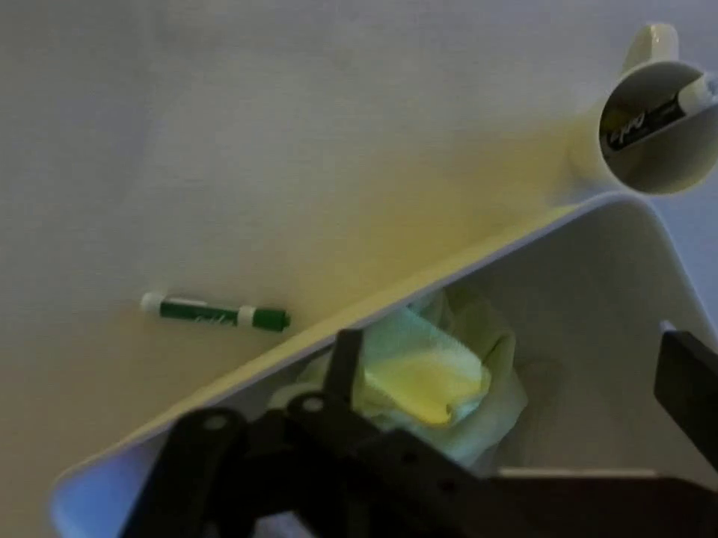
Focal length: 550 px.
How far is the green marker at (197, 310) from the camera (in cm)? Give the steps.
Physical span ≈ 13.0 cm
Opposite edges: (139, 303), (289, 321)
Span in the image = √((289 - 139)² + (321 - 303)²) = 151 px
Depth = focal length · physical span / span in the image = 550 · 13.0 / 151 = 47.4 cm
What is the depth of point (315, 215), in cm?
45.2
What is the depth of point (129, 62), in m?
0.441
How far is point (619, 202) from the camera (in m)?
0.293
